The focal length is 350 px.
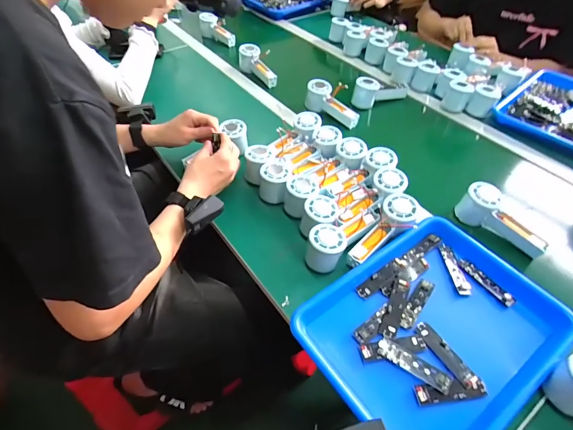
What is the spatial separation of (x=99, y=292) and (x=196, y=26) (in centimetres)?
109.1

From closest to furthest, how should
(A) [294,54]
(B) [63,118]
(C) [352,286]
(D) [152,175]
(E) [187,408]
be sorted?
(B) [63,118] < (C) [352,286] < (D) [152,175] < (E) [187,408] < (A) [294,54]

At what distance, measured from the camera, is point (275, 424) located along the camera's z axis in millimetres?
939

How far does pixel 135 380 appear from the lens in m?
0.823

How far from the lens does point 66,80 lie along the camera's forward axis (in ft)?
0.882

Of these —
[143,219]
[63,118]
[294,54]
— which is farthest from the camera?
[294,54]

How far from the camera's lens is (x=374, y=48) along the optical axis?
105.1 cm

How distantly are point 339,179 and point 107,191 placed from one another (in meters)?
0.454

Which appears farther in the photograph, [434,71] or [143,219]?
[434,71]

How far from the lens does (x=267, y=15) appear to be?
4.166ft

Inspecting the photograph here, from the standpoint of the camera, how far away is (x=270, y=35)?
133.1cm

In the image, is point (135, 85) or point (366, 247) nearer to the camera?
point (366, 247)

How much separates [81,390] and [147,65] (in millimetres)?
783

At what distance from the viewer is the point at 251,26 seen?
4.443 feet

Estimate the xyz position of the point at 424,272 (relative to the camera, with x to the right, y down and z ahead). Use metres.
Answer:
(0.218, 0.092, 0.560)

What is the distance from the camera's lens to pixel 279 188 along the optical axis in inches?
24.71

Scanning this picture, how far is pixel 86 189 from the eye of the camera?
29.1cm

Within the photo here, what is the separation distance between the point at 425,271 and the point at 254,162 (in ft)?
1.145

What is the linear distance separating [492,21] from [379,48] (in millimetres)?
512

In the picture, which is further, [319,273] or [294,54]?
[294,54]

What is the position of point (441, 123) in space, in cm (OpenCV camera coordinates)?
(40.7, -24.1, 93.3)

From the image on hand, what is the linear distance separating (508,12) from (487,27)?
0.252 feet

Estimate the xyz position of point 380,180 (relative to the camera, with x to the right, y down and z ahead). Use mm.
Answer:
(168, -62, 632)
